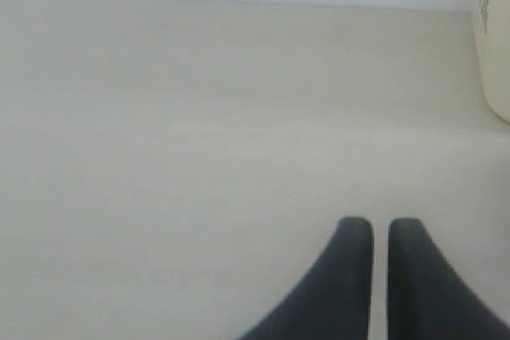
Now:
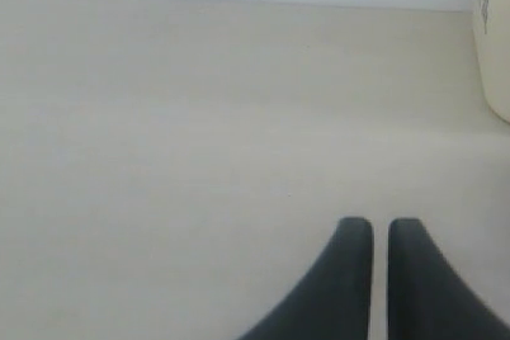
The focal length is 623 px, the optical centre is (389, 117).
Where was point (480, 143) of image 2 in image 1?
[479, 144]
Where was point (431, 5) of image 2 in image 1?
[431, 5]
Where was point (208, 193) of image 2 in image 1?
[207, 194]
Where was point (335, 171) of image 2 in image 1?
[334, 172]
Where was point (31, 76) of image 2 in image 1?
[30, 77]
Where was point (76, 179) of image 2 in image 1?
[75, 180]
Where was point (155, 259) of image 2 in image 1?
[154, 260]
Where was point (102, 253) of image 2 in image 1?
[100, 254]
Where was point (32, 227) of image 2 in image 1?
[31, 228]
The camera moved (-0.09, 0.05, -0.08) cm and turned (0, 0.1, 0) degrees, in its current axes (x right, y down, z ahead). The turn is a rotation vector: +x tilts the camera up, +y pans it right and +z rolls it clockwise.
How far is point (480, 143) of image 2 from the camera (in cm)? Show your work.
Match in image 1: (479, 144)
Lens distortion: small
With the camera's turn undone = (479, 144) rotated by (0, -0.1, 0) degrees = (478, 144)
Parallax in x = 478 - 480 = -2 px, too small to triangulate
Estimated depth ≈ 47.0 cm
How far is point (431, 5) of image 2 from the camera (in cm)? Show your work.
Match in image 1: (431, 5)
Lens distortion: small
With the camera's turn undone = (431, 5) rotated by (0, -0.1, 0) degrees = (430, 5)
Parallax in x = 430 - 431 = -1 px, too small to triangulate
Estimated depth ≈ 67.9 cm
